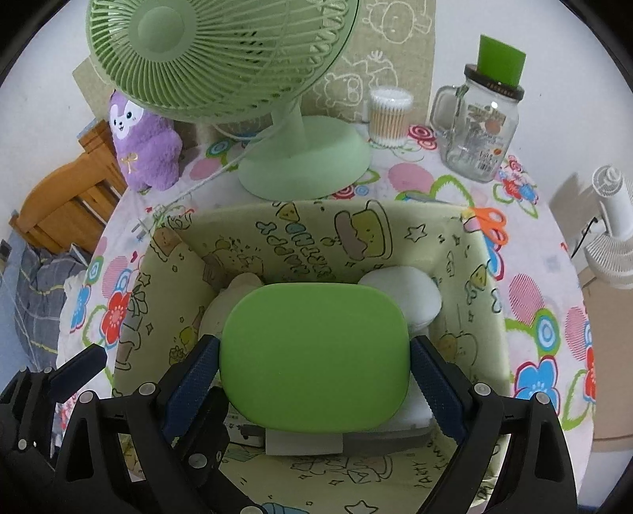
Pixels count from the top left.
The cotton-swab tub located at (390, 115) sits 246 mm from the camera.
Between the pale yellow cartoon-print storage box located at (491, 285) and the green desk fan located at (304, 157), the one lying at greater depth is the green desk fan.
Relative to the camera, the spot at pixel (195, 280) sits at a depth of 164 mm.
